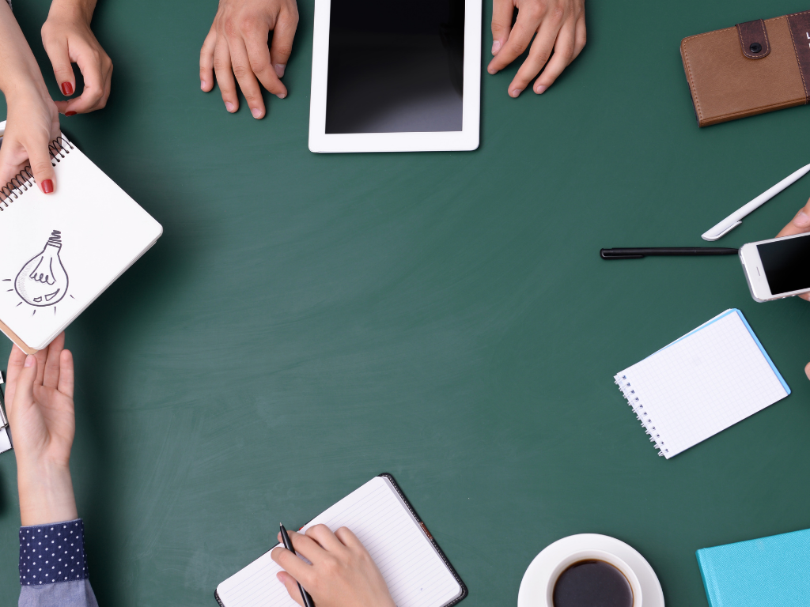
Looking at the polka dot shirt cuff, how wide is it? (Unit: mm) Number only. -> 71
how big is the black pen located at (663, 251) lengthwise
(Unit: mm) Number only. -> 143
